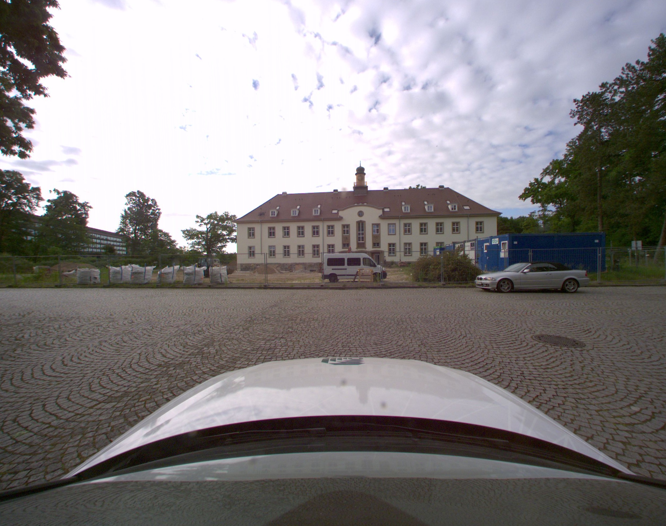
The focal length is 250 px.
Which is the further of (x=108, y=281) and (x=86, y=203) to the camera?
(x=86, y=203)

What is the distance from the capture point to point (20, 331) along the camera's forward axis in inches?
251

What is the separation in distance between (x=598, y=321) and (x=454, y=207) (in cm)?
4669

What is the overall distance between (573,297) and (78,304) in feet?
62.1

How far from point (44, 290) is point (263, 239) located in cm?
3623

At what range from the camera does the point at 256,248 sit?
51.5 meters

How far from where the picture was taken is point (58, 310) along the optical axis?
8955 millimetres

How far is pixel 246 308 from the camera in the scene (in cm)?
849

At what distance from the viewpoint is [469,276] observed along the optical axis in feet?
49.5

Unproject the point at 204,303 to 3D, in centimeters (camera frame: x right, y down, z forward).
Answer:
(-475, 149, 954)

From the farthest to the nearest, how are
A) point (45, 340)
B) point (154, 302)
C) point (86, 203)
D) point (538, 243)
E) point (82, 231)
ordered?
point (86, 203)
point (82, 231)
point (538, 243)
point (154, 302)
point (45, 340)

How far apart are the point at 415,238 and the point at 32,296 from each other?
4662 cm

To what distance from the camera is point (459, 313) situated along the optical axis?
275 inches

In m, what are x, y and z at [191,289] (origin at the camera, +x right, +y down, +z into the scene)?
(-8.21, 1.54, 15.05)

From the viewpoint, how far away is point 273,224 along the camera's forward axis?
51.0 meters

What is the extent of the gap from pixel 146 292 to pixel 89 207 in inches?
3485

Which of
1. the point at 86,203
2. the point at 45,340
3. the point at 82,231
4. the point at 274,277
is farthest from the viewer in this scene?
the point at 86,203

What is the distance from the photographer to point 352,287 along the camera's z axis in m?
14.9

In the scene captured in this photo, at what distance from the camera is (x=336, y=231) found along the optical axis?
49.5 metres

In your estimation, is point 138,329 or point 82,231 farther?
point 82,231

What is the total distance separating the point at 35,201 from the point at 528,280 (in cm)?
11150

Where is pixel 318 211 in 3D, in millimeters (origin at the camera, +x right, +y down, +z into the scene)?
(-2751, -10209, 50868)
